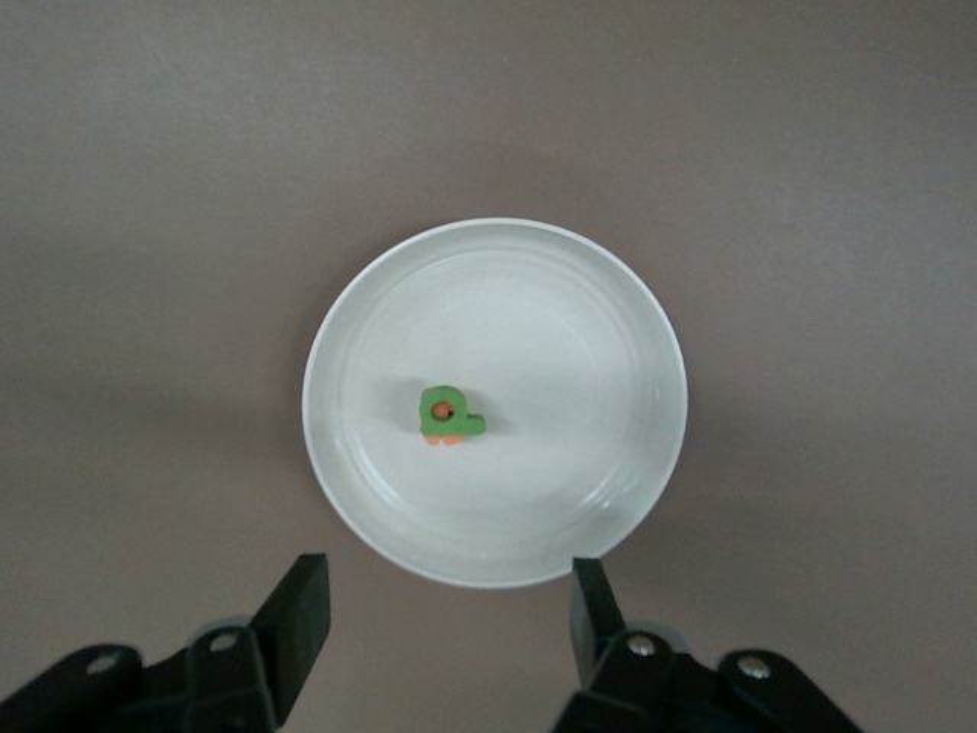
Operator: need width of the plate
Give it in centimetres.
Robot: 19.7
Operator: Camera-to-plate range in centimetres?
Robot: 31.6
